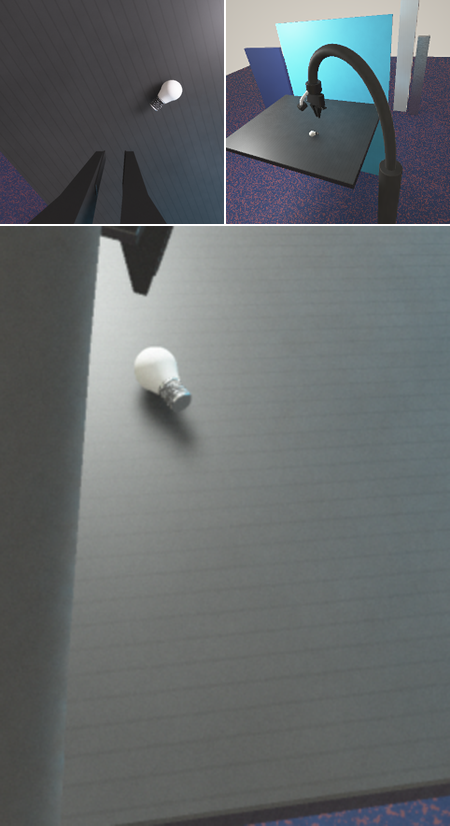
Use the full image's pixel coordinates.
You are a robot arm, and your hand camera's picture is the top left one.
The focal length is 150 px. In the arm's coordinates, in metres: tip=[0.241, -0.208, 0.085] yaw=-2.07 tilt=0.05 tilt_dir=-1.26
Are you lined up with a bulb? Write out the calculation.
Bulb: at (167, 94)
Spot straight below the gripper: (122, 94)
Offset right in the picture ≈ 0.063 m
Offset up in the picture ≈ 0.008 m
Picture right, in the arm's axes = (cos(yaw), sin(yaw)) = (cos(-2.07), sin(-2.07)) = (-0.479, -0.878)
Picture up, in the arm's axes = (-sin(yaw), cos(yaw)) = (0.878, -0.479)
Move = offset right × picture right + offset up × picture up = 0.063 × (-0.479, -0.878) + 0.008 × (0.878, -0.479) = (-0.023, -0.059) m
Target = tip + move = (0.241, -0.208) + (-0.023, -0.059) = (0.218, -0.267) m
Length of the move = √((-0.023)² + (-0.059)²) = 0.063 m
Lined up (within 0.02 m)? 0.063 ≥ 0.02, so no
